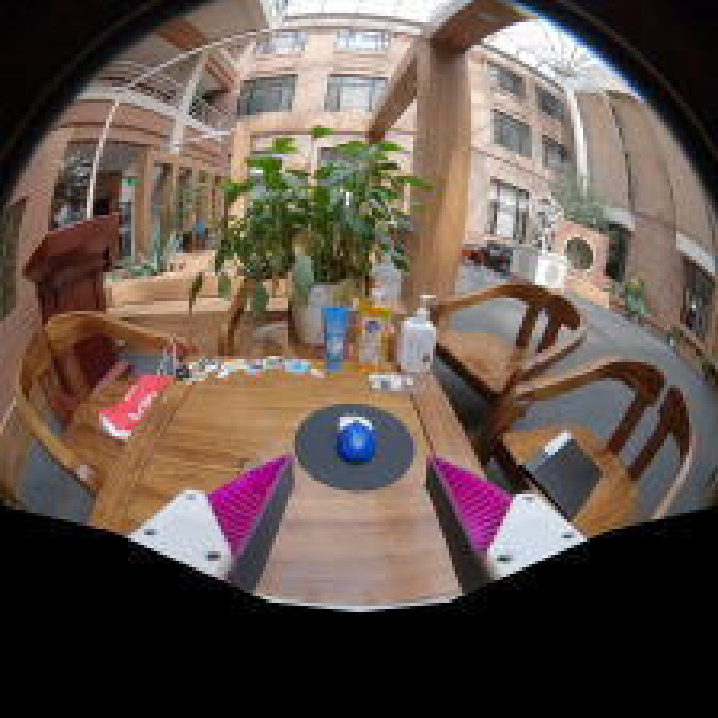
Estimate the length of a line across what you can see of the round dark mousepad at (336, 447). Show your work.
True span ~ 20.5 cm
Opposite edges: (296, 447), (411, 447)
Span in pixels = 411 - 296 = 115 px
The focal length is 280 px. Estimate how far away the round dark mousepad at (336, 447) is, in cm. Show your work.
Depth = focal length * true span / span in pixels = 280 * 20.5 / 115 = 49.9 cm
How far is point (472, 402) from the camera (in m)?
1.60
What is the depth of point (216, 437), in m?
0.45
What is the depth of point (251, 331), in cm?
153.7
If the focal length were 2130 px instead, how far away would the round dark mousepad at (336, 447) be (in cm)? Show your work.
Depth = focal length * true span / span in pixels = 2130 * 20.5 / 115 = 379.7 cm
